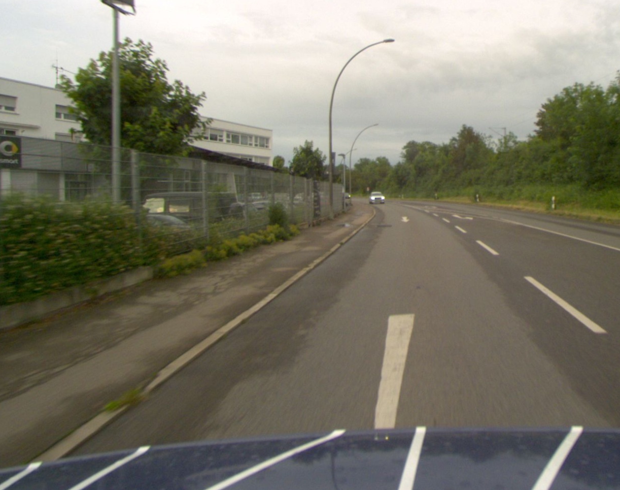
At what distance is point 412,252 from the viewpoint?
1225 cm

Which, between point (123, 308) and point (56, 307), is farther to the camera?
point (123, 308)

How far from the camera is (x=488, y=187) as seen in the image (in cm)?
4834

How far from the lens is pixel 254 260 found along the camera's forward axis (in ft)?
38.4

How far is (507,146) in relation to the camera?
48.5 metres

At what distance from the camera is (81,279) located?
280 inches

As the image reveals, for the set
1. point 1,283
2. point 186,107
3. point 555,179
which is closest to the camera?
point 1,283

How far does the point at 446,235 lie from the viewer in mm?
15714

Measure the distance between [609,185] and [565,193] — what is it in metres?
4.91

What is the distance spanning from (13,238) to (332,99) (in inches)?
825

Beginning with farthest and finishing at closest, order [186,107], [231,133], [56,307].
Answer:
[231,133] → [186,107] → [56,307]

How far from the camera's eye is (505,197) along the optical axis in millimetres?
40411

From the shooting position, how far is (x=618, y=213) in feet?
63.3

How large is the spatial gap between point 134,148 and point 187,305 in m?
5.39

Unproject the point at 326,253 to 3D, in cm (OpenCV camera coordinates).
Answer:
(60, 20, 1268)

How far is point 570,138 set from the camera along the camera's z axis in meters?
30.0

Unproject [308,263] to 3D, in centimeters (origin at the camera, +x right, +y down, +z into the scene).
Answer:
(12, 39, 1124)

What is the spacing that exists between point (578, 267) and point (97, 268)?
8063 millimetres

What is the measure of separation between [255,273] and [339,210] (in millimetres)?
20852

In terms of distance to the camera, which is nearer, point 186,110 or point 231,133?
point 186,110

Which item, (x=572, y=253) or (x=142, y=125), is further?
(x=142, y=125)

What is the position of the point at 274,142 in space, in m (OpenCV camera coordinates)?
(-4.41, -15.41, 71.36)

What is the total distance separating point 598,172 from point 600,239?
538 inches
